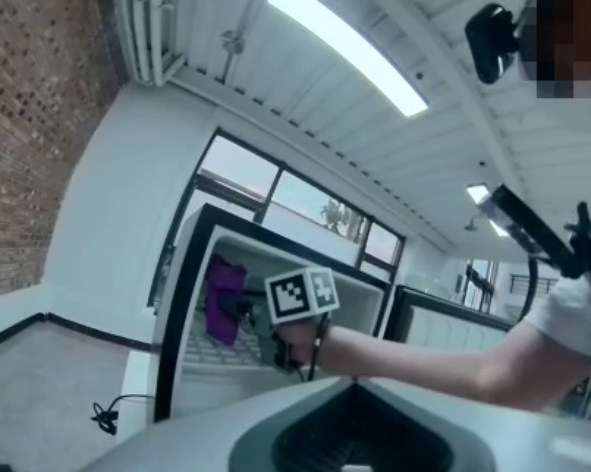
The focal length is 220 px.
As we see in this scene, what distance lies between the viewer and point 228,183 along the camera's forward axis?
2.59 m

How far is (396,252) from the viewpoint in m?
3.60

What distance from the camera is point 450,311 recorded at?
383 mm

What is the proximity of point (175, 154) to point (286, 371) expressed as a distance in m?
2.49

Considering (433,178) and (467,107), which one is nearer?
(467,107)

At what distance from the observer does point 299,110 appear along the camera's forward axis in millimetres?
2234

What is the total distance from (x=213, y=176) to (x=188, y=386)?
7.928 ft

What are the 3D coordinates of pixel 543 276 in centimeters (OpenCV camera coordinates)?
(424.3, 53.4, 231.0)

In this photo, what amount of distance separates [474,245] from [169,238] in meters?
4.67

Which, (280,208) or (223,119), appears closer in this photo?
(223,119)

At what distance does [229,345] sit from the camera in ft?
1.23

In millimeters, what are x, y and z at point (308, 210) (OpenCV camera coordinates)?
(170, -344, 2976)

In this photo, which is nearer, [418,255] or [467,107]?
[467,107]

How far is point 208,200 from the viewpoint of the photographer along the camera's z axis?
2502 mm

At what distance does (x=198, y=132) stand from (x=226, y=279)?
7.954ft

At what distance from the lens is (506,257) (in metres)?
2.62

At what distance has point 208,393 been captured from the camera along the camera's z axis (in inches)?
17.30
